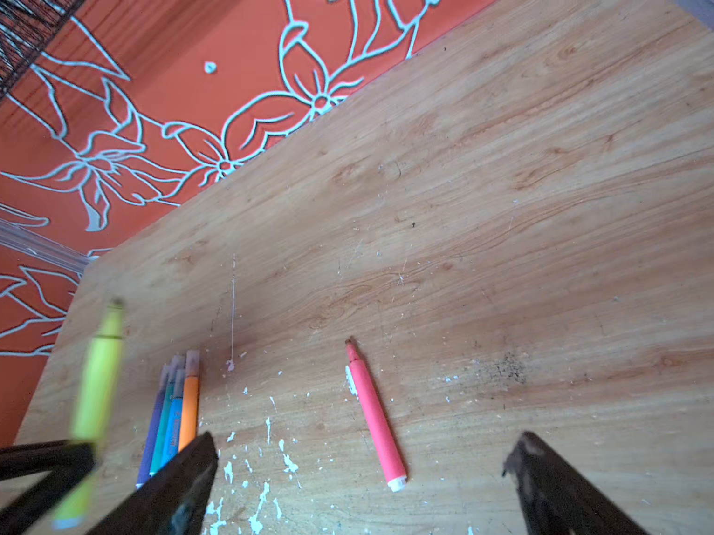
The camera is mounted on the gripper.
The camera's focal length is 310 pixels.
Sideways move to line up with the orange pen seen at column 193, row 355, please. No need to be exact.
The side offset from the fingertips to the orange pen seen at column 193, row 355 works out to 221 mm to the left.
Sideways move to line up with the pink-red pen seen at column 386, row 447, please. No need to be exact.
The side offset from the fingertips to the pink-red pen seen at column 386, row 447 works out to 19 mm to the right.
Sideways move to line up with the blue pen seen at column 165, row 369, please. No need to be exact.
The side offset from the fingertips to the blue pen seen at column 165, row 369 works out to 274 mm to the left.
After going 400 mm forward, am I still short of the orange pen seen at column 193, row 355? Yes or no?
No.
